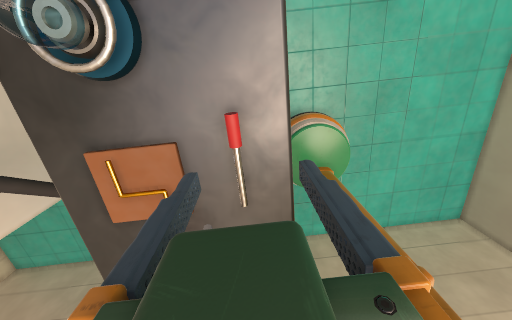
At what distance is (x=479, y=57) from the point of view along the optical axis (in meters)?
1.100

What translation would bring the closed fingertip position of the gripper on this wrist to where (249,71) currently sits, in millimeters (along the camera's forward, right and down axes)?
(122, -4, -136)

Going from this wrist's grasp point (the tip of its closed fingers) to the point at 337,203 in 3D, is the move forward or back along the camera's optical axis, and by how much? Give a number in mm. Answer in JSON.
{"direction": "back", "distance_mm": 63}

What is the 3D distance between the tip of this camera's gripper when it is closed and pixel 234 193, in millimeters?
200

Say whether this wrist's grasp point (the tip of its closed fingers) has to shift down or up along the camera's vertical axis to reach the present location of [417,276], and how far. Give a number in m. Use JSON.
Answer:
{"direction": "down", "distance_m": 0.024}

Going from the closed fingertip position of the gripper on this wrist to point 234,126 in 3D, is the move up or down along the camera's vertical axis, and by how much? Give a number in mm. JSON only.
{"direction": "up", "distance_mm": 61}

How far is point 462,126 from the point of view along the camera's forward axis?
1.237 meters

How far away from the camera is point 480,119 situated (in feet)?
4.022

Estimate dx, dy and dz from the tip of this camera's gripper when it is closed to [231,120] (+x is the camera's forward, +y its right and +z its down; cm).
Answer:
(12.5, -2.9, -6.8)

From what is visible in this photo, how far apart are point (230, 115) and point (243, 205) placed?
0.156 metres

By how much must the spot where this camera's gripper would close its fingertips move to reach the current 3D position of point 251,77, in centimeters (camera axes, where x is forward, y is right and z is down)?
(12.5, -0.1, -12.9)

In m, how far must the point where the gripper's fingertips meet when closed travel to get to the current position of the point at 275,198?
0.211

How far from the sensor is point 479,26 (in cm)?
104.6

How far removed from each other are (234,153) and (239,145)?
1.6 cm

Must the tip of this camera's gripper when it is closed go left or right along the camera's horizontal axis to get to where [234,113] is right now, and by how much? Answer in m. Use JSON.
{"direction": "left", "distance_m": 0.025}

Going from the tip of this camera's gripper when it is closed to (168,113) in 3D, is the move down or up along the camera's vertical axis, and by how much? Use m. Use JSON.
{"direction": "up", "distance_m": 0.081}

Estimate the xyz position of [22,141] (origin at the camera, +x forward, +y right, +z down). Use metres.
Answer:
(0.660, -0.742, -0.059)

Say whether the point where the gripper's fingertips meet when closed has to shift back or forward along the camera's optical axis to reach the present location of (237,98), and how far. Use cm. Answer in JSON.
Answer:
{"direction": "forward", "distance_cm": 13.5}

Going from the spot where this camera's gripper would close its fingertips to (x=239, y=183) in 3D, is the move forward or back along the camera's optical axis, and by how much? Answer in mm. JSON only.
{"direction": "forward", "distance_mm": 171}
